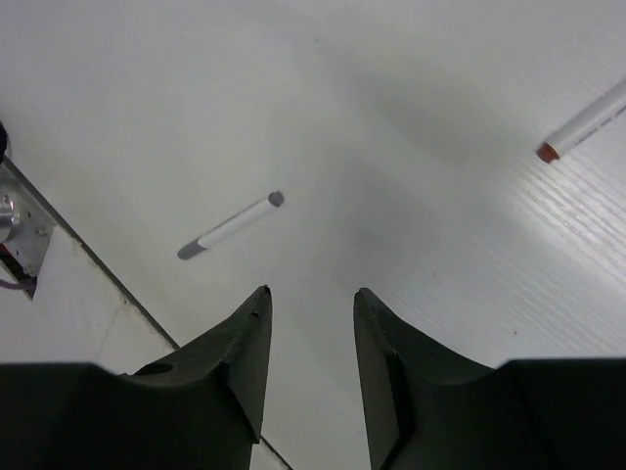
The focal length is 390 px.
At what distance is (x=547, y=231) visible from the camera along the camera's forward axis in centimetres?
23.5

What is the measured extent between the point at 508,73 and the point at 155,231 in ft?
1.062

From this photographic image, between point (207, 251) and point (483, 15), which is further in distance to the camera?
point (207, 251)

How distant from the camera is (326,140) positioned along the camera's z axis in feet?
0.936

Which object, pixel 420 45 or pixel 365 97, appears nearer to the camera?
pixel 420 45

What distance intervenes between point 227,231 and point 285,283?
6.7cm

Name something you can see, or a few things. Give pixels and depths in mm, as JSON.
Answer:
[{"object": "red-capped pen", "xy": [586, 123], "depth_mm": 214}, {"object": "metal mounting plate", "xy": [18, 232], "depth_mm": 448}]

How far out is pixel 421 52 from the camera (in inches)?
9.76

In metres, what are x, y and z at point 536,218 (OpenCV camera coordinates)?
(0.134, -0.013, 0.237)

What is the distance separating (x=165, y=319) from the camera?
1.282ft

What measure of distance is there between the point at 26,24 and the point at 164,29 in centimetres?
19.4

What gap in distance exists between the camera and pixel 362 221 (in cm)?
28.5

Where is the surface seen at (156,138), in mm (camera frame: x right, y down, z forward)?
(-151, -93, 353)

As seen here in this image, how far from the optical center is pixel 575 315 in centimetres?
23.7

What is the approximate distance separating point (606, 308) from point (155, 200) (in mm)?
367

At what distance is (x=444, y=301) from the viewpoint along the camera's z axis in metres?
0.270

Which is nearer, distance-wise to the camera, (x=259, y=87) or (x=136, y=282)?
(x=259, y=87)

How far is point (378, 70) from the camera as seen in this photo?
261 mm
